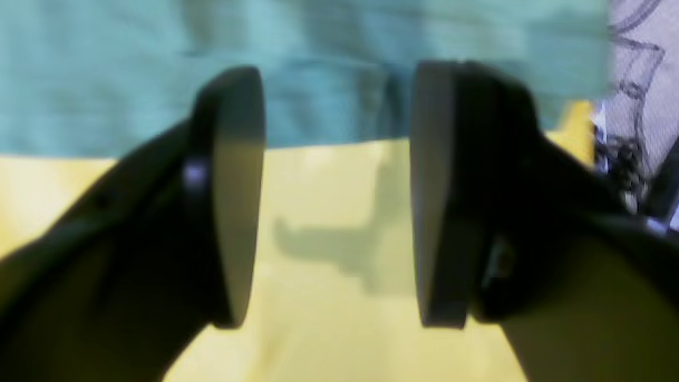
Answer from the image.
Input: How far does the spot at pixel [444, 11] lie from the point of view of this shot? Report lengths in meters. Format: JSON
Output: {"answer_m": 0.202}
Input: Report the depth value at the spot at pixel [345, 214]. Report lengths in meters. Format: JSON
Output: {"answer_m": 0.231}
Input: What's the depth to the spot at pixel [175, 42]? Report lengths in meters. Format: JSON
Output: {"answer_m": 0.219}
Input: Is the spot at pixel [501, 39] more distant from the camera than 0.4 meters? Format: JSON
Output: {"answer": false}
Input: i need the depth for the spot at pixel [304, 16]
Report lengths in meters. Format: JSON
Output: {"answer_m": 0.207}
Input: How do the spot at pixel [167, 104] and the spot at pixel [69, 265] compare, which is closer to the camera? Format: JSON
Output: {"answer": "spot at pixel [69, 265]"}
